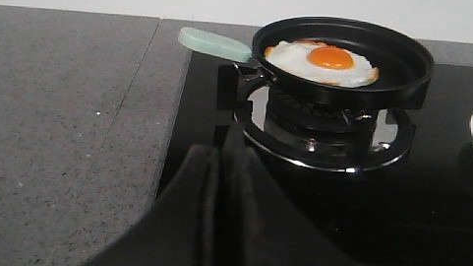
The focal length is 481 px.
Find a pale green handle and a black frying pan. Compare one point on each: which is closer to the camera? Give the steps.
Pale green handle: pixel (215, 42), depth ≈ 38.9 cm
Black frying pan: pixel (393, 64), depth ≈ 48.7 cm
Depths: 38.9 < 48.7
Answer: pale green handle
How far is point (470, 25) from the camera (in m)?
0.738
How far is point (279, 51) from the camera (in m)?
0.476
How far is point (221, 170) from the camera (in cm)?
11.0
